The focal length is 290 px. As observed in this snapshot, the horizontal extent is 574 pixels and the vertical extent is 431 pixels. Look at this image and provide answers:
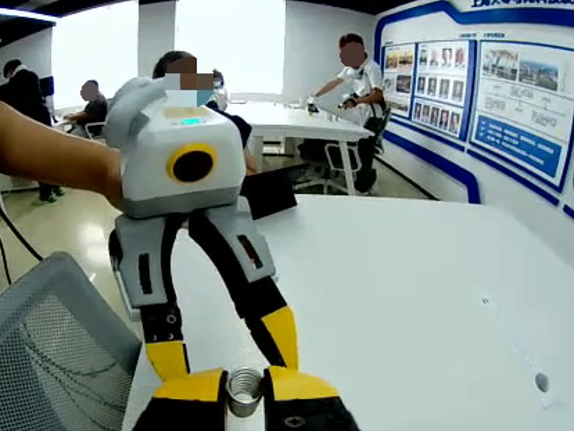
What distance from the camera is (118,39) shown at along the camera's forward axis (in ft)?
11.356

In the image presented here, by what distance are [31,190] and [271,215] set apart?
12.543ft

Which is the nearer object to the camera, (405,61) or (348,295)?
(348,295)

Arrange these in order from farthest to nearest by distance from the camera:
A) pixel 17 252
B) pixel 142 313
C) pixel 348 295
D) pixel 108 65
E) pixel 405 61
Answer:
pixel 108 65, pixel 405 61, pixel 17 252, pixel 348 295, pixel 142 313

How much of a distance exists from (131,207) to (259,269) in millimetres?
88

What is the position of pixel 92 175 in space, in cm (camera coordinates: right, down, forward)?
(-16.9, -3.8, 21.5)

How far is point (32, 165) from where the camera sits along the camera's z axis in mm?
203

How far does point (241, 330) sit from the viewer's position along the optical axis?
0.372 m

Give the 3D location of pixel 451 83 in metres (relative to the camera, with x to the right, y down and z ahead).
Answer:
(1.780, -1.395, 2.533)

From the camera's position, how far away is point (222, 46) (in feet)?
12.696

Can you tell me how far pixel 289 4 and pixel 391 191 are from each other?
10.474 feet

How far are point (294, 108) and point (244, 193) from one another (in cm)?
305.5

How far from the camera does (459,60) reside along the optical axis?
2319mm

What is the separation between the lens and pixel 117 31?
339.3cm

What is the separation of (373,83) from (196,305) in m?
2.539

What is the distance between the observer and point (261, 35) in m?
3.859

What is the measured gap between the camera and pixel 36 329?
19.5cm

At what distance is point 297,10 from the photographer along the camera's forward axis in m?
3.739

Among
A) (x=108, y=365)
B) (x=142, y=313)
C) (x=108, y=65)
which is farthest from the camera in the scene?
(x=108, y=65)

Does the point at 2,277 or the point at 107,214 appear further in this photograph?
the point at 107,214

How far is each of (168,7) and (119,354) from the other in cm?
486.7

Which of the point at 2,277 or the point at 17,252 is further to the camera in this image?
the point at 17,252

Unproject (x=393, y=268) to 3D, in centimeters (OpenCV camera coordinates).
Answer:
(20.9, 9.9, 54.0)
